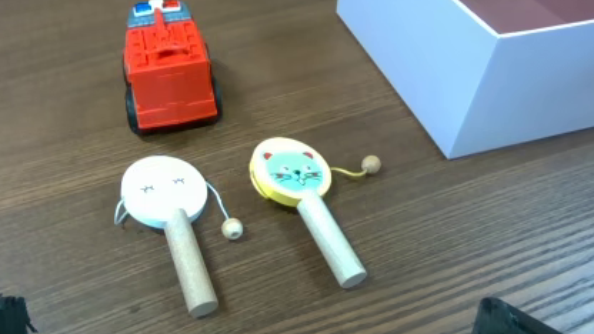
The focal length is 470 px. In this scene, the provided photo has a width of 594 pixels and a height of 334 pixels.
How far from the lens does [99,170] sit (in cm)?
29.1

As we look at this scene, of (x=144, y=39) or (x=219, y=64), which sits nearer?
(x=144, y=39)

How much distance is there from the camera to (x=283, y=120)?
1.082ft

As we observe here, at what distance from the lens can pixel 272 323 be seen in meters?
0.233

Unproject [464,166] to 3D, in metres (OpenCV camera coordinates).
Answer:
(0.107, -0.001, 0.310)

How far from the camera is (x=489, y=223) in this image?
281 mm

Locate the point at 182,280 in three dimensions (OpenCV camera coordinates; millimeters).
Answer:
(-59, 58, 234)

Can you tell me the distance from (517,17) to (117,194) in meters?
0.376

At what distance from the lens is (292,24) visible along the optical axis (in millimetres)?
413

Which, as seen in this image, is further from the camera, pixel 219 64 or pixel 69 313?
pixel 219 64

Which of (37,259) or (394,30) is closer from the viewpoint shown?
(37,259)

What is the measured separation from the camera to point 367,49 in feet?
1.269

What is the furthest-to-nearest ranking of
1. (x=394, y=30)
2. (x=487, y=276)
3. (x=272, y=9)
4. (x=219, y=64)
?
1. (x=272, y=9)
2. (x=219, y=64)
3. (x=394, y=30)
4. (x=487, y=276)

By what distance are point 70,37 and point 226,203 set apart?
234 millimetres

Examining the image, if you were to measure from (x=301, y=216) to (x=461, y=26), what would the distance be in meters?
0.141

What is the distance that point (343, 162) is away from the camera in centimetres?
30.7

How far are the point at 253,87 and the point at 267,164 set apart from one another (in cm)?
9.9

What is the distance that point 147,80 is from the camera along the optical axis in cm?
26.2

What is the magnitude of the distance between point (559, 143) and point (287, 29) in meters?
0.227

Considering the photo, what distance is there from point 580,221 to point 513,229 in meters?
0.041

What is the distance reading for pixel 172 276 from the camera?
24.6 centimetres

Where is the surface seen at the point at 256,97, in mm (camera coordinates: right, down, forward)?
(-31, -52, 345)

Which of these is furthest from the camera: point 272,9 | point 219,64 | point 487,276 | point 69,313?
point 272,9
